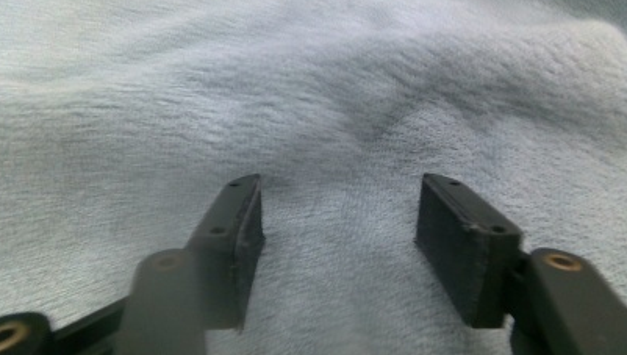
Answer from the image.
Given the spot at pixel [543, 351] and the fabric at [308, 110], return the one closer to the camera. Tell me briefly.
The spot at pixel [543, 351], it seems.
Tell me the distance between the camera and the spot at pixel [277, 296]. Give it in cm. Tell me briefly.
9.4 cm or so.
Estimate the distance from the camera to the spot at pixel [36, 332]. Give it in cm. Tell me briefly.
The depth is 5.2 cm.
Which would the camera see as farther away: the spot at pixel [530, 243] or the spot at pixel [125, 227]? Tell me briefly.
It's the spot at pixel [125, 227].
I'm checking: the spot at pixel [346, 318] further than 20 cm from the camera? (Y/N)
N
